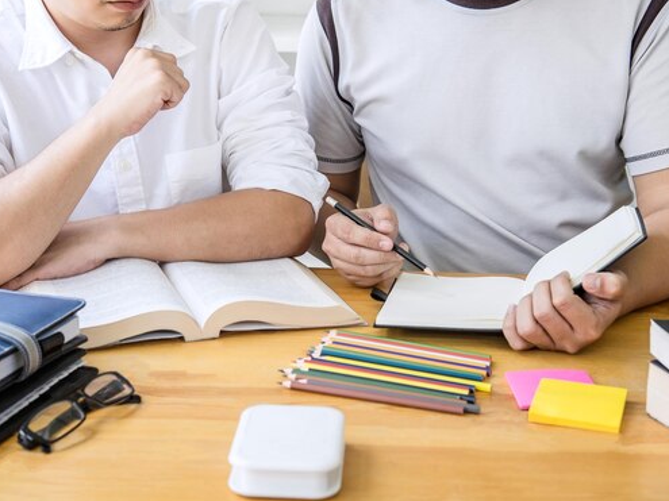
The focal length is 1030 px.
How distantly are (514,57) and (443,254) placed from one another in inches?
14.2

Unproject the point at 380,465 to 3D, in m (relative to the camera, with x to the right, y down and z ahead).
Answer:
(0.04, 0.20, 0.96)

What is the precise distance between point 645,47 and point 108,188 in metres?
0.88

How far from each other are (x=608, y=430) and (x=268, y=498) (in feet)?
1.19

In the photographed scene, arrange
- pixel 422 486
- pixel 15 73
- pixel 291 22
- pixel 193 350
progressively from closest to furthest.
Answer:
1. pixel 422 486
2. pixel 193 350
3. pixel 15 73
4. pixel 291 22

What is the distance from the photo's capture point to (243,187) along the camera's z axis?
1.58m

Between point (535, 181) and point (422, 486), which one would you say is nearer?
point (422, 486)

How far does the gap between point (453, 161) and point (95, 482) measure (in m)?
1.00

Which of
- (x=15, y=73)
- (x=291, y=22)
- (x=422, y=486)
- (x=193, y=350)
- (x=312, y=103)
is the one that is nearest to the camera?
(x=422, y=486)

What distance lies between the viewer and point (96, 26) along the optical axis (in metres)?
1.52

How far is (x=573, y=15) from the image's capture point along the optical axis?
168 cm

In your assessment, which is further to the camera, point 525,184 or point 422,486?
point 525,184

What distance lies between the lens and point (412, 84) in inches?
68.6

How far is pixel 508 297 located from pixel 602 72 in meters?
0.50

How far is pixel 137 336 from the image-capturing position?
123 centimetres

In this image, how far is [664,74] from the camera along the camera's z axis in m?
1.64

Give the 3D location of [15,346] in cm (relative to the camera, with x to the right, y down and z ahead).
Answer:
(-31, 9, 101)

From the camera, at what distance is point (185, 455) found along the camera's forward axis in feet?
3.19

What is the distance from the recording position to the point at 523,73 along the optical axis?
1.69 metres

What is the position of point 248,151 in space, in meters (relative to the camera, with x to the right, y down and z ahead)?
(-0.14, -0.16, 1.63)

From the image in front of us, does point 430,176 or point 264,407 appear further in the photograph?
point 430,176

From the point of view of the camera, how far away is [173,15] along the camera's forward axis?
167 centimetres

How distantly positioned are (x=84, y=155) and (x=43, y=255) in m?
0.15
